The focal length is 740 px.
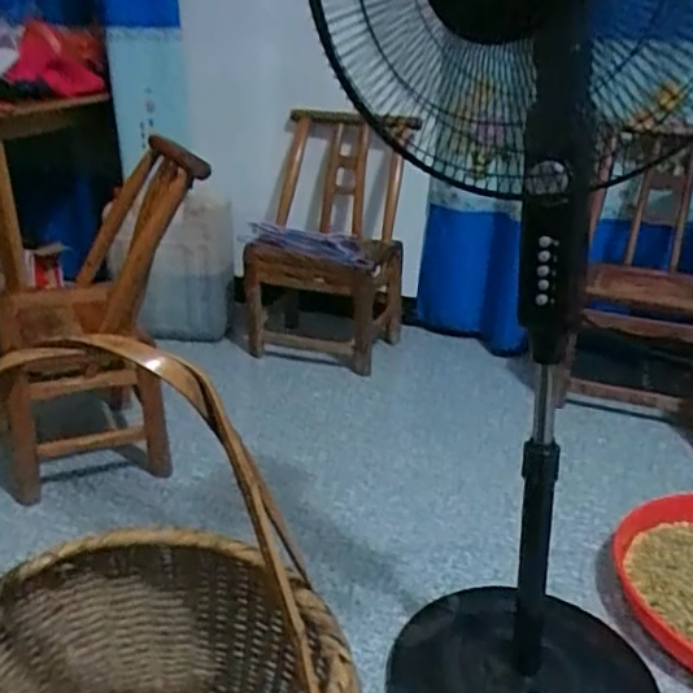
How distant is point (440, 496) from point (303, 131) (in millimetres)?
963

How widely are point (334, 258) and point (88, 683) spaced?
1.029m

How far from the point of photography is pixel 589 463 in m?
1.497

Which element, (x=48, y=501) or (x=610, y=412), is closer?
(x=48, y=501)

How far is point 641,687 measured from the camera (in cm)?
104.1

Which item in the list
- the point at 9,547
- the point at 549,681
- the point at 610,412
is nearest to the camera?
the point at 549,681

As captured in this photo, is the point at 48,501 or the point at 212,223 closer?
the point at 48,501

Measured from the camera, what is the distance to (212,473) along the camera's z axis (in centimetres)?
139.8

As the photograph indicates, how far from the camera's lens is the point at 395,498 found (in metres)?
1.371

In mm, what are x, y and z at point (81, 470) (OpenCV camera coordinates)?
(-496, 232, 1381)

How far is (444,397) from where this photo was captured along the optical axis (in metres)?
1.700

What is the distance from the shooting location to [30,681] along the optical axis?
2.650 feet

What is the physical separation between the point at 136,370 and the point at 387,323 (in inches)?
29.73

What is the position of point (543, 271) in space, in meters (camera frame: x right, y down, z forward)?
(0.208, -0.079, 0.780)

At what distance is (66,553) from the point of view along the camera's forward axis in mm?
766

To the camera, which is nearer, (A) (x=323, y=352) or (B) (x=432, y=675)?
(B) (x=432, y=675)

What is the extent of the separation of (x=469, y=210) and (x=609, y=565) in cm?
88.9

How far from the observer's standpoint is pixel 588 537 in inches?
50.54

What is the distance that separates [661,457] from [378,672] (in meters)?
0.843

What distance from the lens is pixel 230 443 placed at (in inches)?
22.01

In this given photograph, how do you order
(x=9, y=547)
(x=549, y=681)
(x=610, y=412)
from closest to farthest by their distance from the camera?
1. (x=549, y=681)
2. (x=9, y=547)
3. (x=610, y=412)

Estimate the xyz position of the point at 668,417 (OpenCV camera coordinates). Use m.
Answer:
(0.705, 0.155, 1.614)

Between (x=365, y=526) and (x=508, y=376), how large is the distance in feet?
2.144
